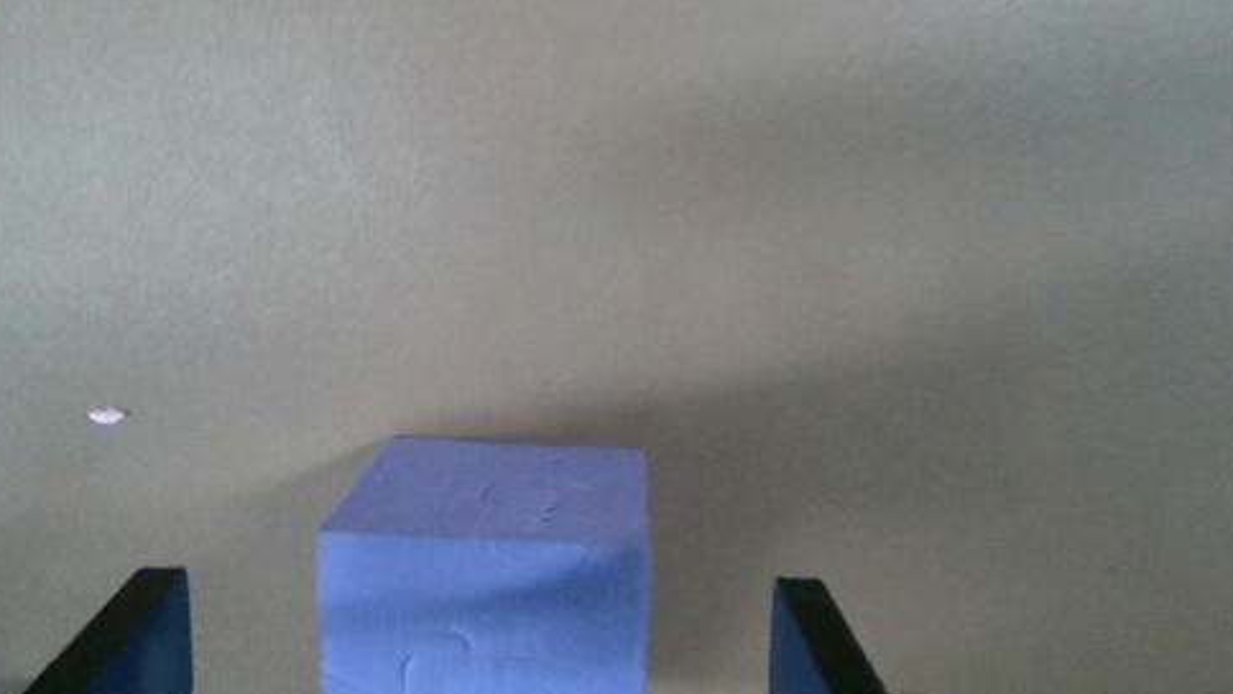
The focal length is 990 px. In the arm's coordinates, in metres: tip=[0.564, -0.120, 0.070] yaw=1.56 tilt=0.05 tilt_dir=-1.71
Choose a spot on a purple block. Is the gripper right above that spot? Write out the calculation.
Purple block: at (488, 639)
Where the gripper would land: (486, 610)
Offset right in the picture ≈ 0.000 m
Offset up in the picture ≈ -0.005 m
Picture right, in the arm's axes = (cos(yaw), sin(yaw)) = (cos(1.56), sin(1.56)) = (0.011, 1.000)
Picture up, in the arm's axes = (-sin(yaw), cos(yaw)) = (-1.000, 0.011)
Move = offset right × picture right + offset up × picture up = 0.000 × (0.011, 1.000) + (-0.005) × (-1.000, 0.011) = (0.005, 0.000) m
Goal = tip + move = (0.564, -0.120) + (0.005, 0.000) = (0.569, -0.120) m
Length of the move = √(0.005² + 0.000²) = 0.005 m
Lined up (within 0.02 m)? 0.005 < 0.02, so yes
